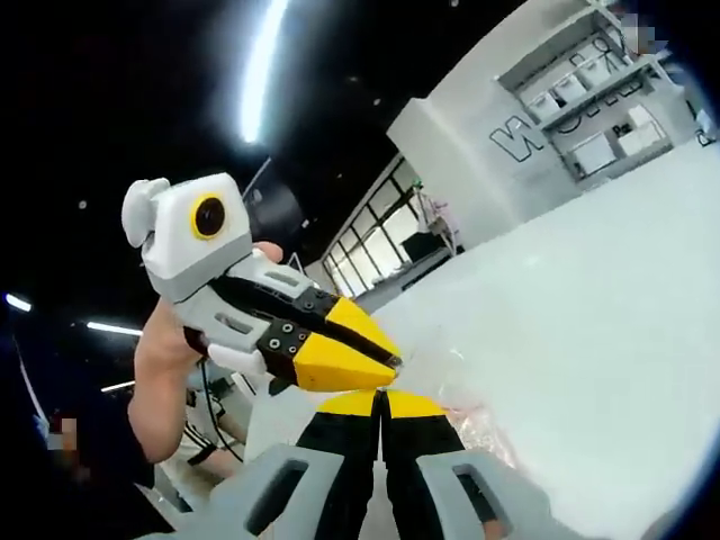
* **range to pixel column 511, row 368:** 18 cm
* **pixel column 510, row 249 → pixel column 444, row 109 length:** 256 cm
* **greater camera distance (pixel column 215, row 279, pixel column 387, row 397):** Pixel column 215, row 279
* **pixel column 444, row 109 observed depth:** 223 cm
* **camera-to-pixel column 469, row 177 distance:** 236 cm
